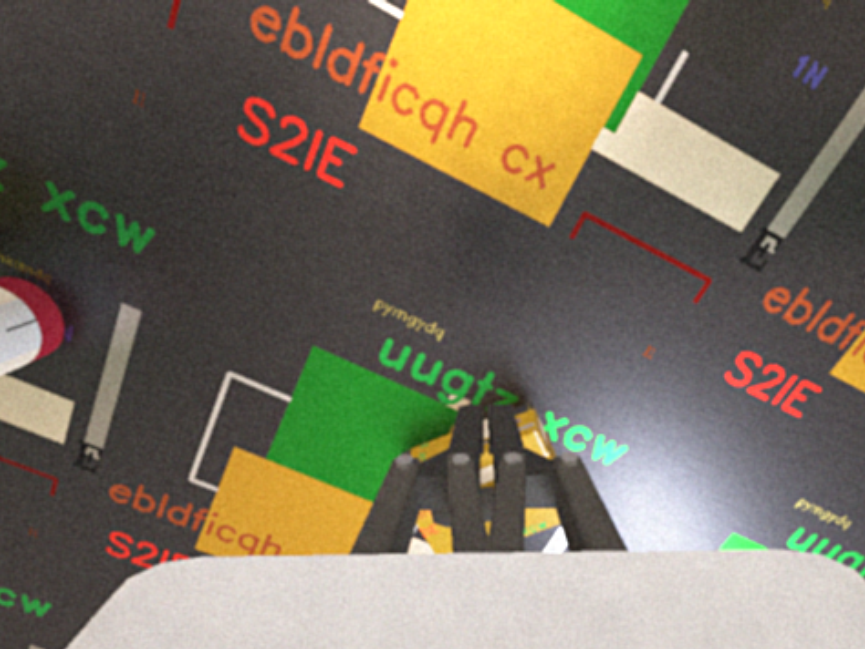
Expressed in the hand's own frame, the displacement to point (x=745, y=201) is 13.4 cm right, 6.6 cm up and 10.9 cm forward.
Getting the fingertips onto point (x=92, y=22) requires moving 18.2 cm left, 14.6 cm up and 10.9 cm forward.
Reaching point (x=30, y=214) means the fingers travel 23.8 cm left, 5.9 cm up and 11.0 cm forward.
